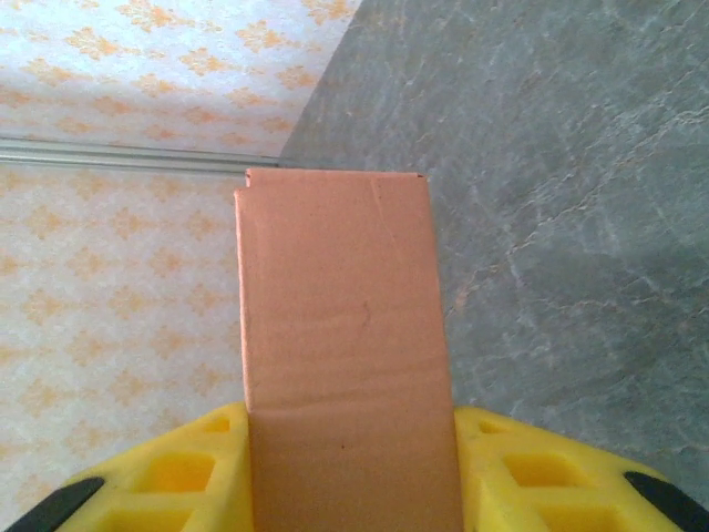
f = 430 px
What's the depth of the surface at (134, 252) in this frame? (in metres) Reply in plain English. The surface at (134, 252) lies at roughly 0.767m from the camera.
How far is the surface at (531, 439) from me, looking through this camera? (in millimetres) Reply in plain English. From the viewpoint of this photo, the surface at (531, 439) is 74mm away.
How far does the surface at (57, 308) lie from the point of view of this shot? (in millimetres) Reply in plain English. The distance from the camera to the surface at (57, 308) is 708mm.
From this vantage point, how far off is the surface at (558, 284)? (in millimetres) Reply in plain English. The surface at (558, 284) sits 239mm from the camera.
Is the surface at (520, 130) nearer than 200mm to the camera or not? No.
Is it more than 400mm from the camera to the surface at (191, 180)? Yes.
